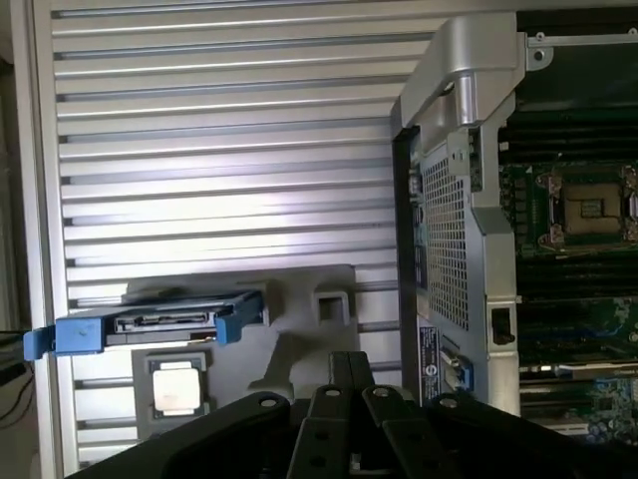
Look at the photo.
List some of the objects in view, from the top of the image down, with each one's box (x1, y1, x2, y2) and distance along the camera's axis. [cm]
1. green motherboard: [500, 161, 638, 257], 35.9 cm
2. green motherboard: [518, 297, 638, 366], 35.3 cm
3. green motherboard: [521, 378, 638, 445], 36.3 cm

